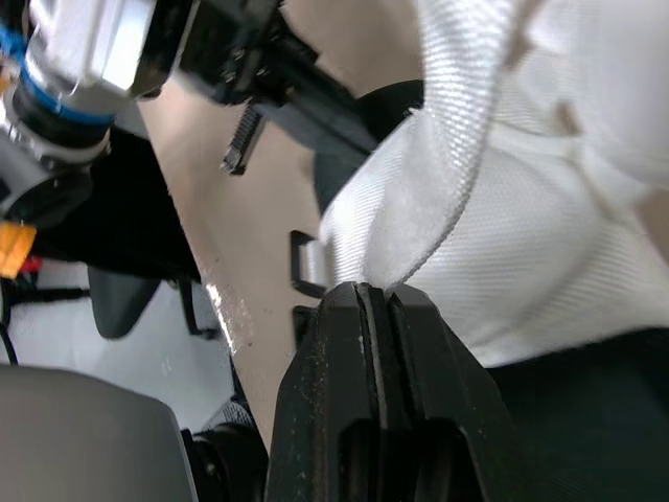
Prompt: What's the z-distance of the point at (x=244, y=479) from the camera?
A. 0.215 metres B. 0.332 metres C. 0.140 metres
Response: B. 0.332 metres

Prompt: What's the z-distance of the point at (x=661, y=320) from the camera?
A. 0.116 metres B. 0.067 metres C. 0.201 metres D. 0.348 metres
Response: A. 0.116 metres

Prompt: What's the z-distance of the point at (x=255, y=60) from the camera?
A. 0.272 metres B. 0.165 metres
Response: B. 0.165 metres

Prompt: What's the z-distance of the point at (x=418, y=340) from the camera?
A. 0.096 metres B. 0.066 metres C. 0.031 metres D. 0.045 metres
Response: B. 0.066 metres

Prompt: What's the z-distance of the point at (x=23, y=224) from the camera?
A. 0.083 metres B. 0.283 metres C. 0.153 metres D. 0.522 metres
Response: B. 0.283 metres

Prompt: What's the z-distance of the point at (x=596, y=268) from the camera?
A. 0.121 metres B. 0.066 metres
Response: A. 0.121 metres

